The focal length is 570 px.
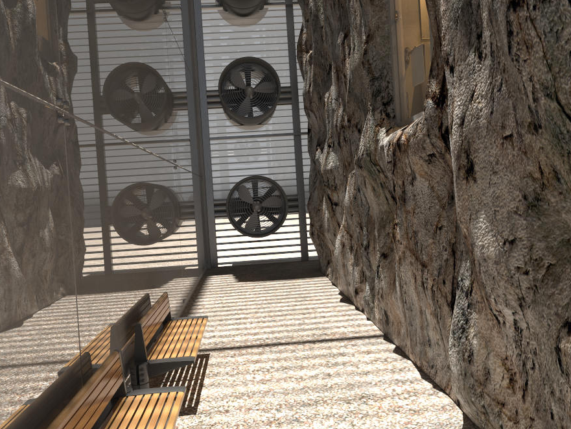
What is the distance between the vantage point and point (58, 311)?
3482mm

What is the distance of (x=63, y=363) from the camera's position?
3507mm

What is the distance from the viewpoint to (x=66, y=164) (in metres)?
3.83

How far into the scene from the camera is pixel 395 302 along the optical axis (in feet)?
21.9

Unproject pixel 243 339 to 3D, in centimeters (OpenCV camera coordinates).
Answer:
(-56, 167, 769)

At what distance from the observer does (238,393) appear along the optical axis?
559cm

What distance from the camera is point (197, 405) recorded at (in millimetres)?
5339

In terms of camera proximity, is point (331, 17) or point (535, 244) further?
point (331, 17)

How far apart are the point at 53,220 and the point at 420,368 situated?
407 cm

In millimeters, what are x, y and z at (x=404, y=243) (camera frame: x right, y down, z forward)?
(1205, 296, 5843)

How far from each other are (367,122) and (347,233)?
2.88 metres

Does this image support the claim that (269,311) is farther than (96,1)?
Yes

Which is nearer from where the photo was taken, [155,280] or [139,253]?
[139,253]

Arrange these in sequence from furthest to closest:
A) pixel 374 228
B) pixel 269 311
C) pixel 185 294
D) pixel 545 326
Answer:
pixel 185 294 > pixel 269 311 > pixel 374 228 > pixel 545 326

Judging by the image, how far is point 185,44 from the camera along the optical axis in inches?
529

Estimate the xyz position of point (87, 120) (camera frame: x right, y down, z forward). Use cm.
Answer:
(-152, -72, 441)

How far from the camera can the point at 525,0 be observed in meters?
3.00

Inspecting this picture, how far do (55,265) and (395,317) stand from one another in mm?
4503

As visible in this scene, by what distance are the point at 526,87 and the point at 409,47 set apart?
11.9 feet

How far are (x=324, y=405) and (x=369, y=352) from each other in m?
1.71

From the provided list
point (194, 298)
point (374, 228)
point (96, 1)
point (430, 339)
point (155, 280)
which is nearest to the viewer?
point (96, 1)

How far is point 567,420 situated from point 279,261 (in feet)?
43.0

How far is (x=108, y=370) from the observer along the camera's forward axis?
4.02 meters
